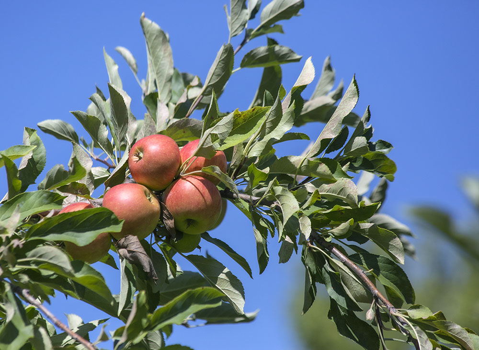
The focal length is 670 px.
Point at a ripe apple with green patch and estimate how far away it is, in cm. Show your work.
Location: (193, 204)
Edges: (178, 179), (209, 229)
Apparent size = sqrt((209 - 178)^2 + (229 - 179)^2) = 59 px
Actual size: about 7.0 cm
Depth = focal length * actual size / apparent size = 670 * 7.0 / 59 = 79.5 cm
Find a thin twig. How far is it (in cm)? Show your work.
Location: (356, 272)
Edges: (314, 234), (395, 310)
Apparent size = sqrt((395 - 314)^2 + (310 - 234)^2) = 111 px
Actual size: about 13.2 cm
Depth = focal length * actual size / apparent size = 670 * 13.2 / 111 = 79.7 cm
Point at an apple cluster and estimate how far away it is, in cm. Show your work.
Location: (171, 189)
Edges: (66, 248), (225, 160)
Apparent size = sqrt((225 - 66)^2 + (248 - 160)^2) = 182 px
Actual size: about 21.9 cm
Depth = focal length * actual size / apparent size = 670 * 21.9 / 182 = 80.6 cm
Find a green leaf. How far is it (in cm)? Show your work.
Location: (76, 226)
Edges: (27, 232), (120, 221)
Apparent size = sqrt((120 - 27)^2 + (232 - 221)^2) = 94 px
Actual size: about 10.0 cm
Depth = focal length * actual size / apparent size = 670 * 10.0 / 94 = 71.3 cm
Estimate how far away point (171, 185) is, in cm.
82.9
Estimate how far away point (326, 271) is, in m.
0.839
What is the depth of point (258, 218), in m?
0.810
